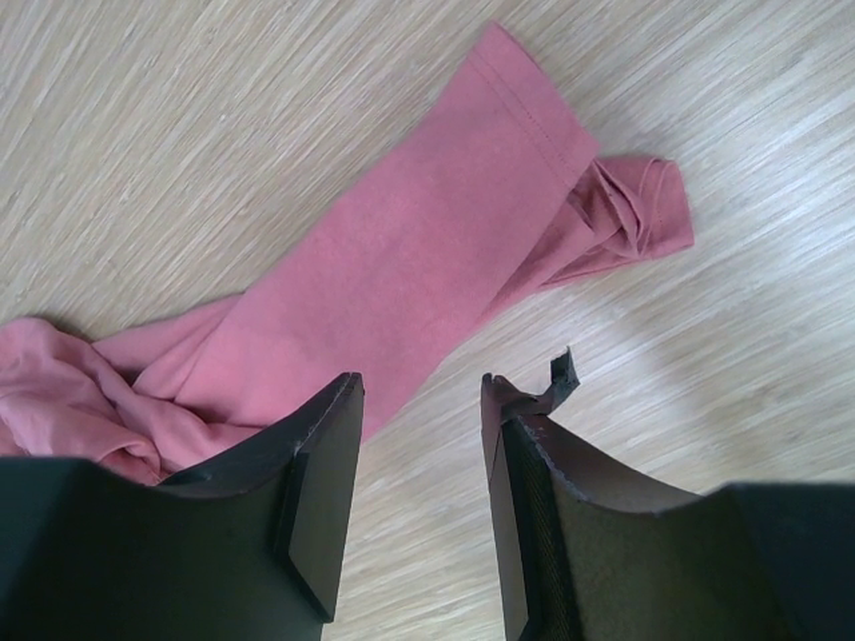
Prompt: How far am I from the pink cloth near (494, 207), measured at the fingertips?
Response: about 11.9 cm

